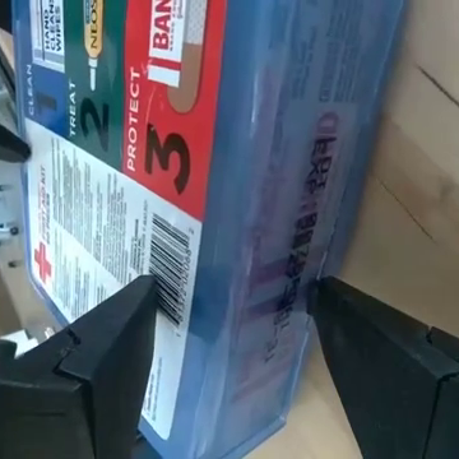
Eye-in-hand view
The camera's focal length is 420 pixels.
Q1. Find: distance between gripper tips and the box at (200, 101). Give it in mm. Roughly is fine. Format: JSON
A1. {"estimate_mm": 52}

